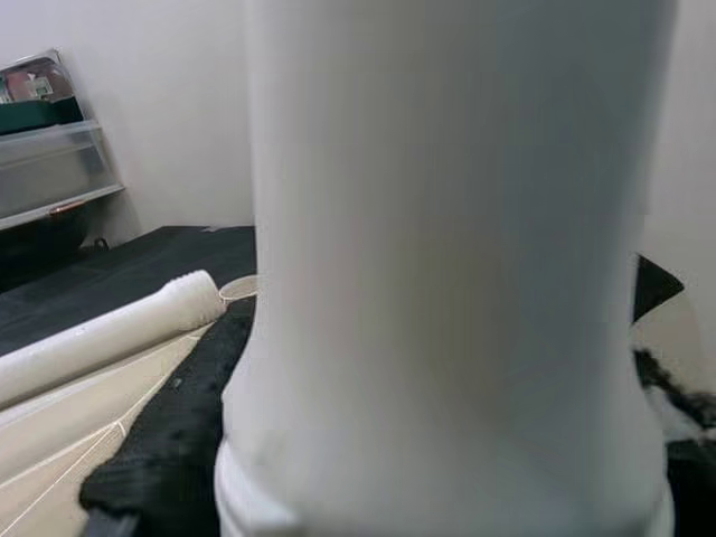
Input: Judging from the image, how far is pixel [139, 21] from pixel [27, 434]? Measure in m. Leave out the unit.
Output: 0.740
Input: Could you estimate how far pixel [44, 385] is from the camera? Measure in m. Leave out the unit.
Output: 0.339
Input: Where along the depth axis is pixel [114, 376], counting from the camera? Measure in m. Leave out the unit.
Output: 0.349
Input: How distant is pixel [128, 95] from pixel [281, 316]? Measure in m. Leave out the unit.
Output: 0.960
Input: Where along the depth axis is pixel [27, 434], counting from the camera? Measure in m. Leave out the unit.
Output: 0.311
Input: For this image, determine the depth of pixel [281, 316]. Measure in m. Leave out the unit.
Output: 0.067
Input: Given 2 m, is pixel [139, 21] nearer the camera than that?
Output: yes
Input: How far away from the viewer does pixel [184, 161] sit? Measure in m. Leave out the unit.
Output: 0.852
